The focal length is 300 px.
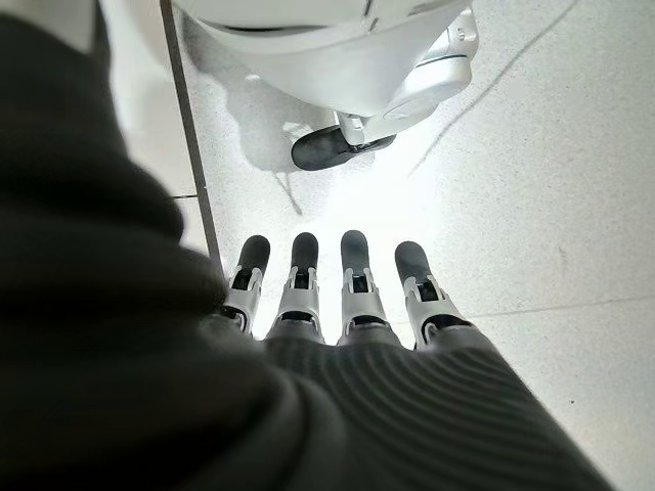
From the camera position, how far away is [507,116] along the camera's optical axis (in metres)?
0.480

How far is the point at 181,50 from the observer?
50.0 cm

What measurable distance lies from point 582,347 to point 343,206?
486mm

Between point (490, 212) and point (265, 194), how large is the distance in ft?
1.241

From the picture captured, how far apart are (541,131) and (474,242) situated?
7.87 inches

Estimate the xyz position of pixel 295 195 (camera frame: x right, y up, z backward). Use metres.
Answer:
(-0.012, 0.090, -0.525)

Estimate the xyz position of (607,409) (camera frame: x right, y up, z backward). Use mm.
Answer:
(556, -296, -538)

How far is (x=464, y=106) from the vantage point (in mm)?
484

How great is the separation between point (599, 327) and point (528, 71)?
446 mm

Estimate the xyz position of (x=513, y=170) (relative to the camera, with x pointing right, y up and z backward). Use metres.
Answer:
(0.341, 0.125, -0.492)

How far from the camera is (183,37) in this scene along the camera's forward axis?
49.7 cm

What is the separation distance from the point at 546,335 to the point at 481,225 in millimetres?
227

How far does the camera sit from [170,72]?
0.431 m

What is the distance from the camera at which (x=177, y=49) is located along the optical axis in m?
0.467

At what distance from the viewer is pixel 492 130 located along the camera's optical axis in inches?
19.12

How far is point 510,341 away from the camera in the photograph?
1.753 feet

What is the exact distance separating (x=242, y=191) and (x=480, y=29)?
453 mm

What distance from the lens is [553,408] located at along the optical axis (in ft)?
1.794
